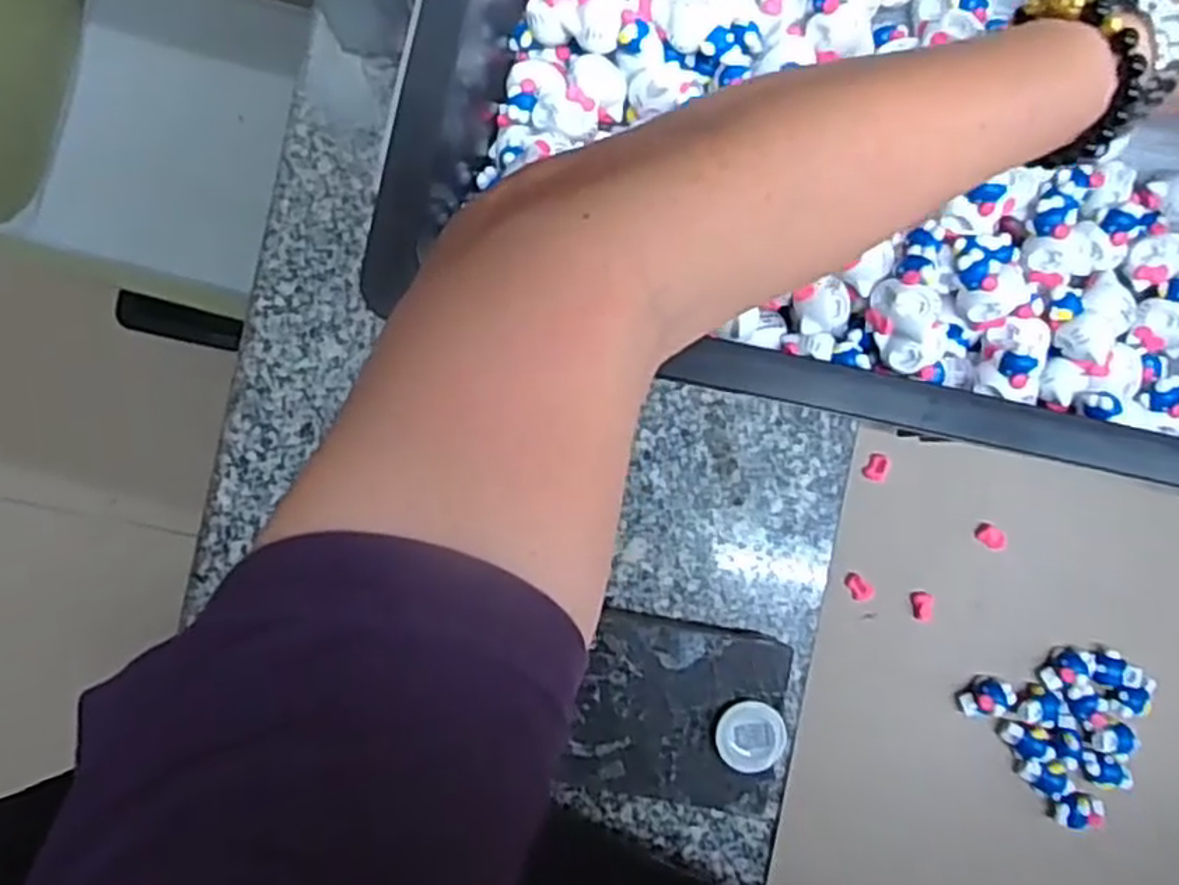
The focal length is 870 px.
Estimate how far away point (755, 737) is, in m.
0.36
